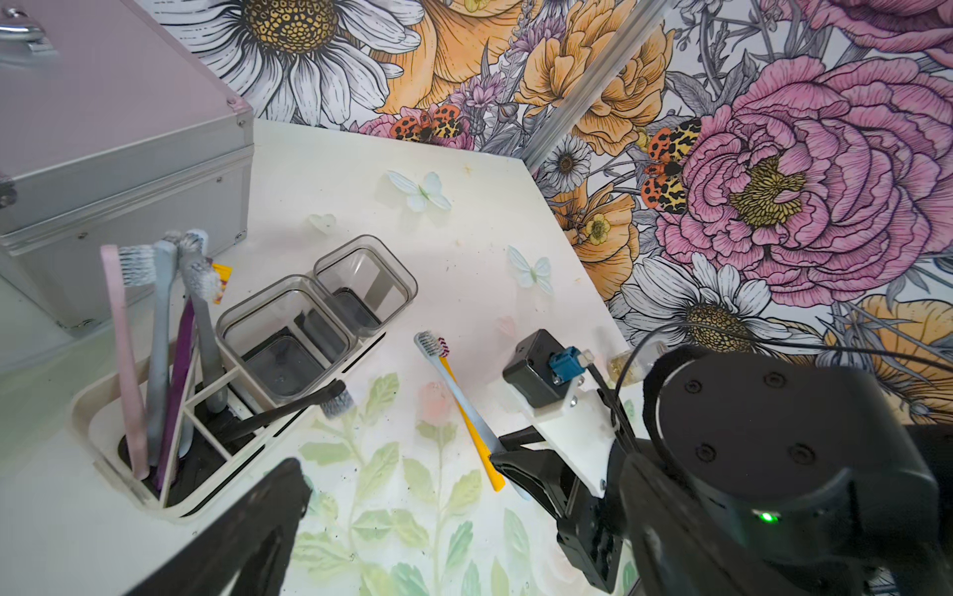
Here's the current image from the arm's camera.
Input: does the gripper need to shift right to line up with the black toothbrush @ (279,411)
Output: no
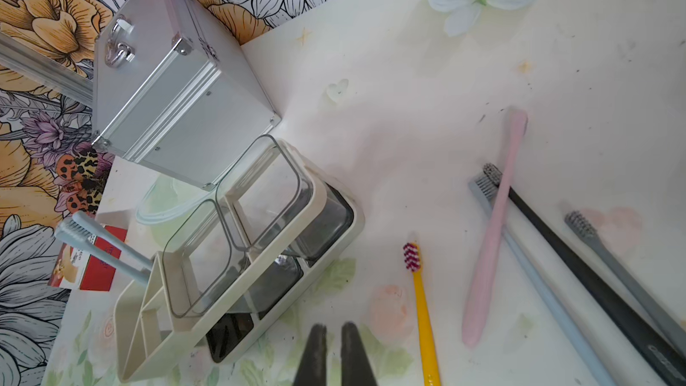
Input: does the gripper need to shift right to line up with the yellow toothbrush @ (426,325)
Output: yes
